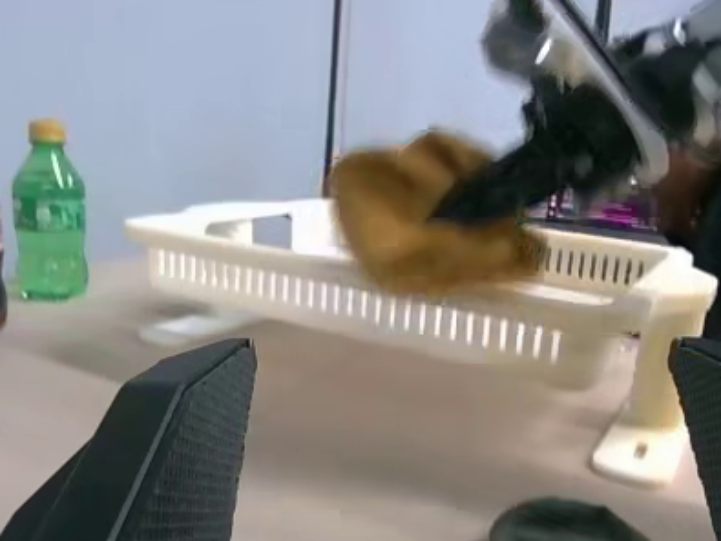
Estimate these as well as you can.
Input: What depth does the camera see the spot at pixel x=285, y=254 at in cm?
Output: Approximately 40.9 centimeters.
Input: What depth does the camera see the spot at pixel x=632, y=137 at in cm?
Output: Approximately 33.5 centimeters.
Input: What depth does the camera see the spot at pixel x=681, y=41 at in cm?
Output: Approximately 32.9 centimeters.
